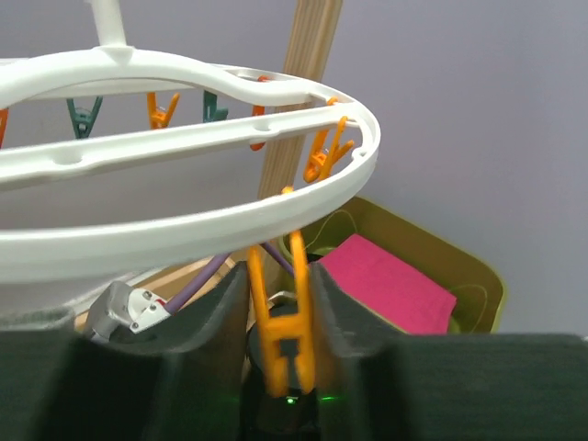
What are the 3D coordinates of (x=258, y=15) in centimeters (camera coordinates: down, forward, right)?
(-38.8, 66.0, -7.0)

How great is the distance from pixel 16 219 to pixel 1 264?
0.537 meters

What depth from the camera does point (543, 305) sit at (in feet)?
2.274

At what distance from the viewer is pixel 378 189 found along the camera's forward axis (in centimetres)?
82.3

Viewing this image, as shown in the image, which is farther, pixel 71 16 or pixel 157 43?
pixel 157 43

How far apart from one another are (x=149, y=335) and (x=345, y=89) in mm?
786

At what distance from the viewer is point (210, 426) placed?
7.6 centimetres

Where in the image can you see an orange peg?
[274,365]

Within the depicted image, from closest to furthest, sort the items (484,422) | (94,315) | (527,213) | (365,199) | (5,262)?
(484,422)
(5,262)
(94,315)
(527,213)
(365,199)

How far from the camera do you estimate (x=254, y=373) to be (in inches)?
8.25

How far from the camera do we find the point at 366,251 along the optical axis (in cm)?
76.1

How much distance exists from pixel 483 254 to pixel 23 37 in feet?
2.689

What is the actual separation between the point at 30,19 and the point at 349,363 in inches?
22.03

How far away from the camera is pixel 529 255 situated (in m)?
0.674

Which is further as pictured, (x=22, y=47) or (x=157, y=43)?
(x=157, y=43)

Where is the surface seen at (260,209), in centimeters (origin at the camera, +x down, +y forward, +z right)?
(-0.6, 13.3, -1.3)

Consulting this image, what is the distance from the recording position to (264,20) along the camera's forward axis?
2.217ft

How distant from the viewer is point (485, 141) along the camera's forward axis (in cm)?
64.7
